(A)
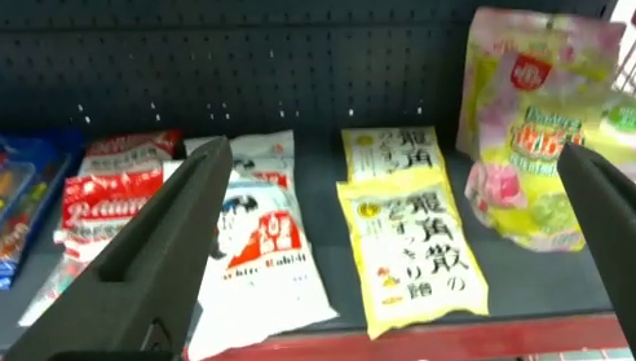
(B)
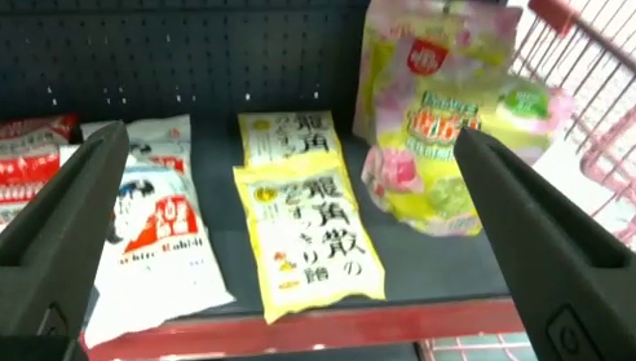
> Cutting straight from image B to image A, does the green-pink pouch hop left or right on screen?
right
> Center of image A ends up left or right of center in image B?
left
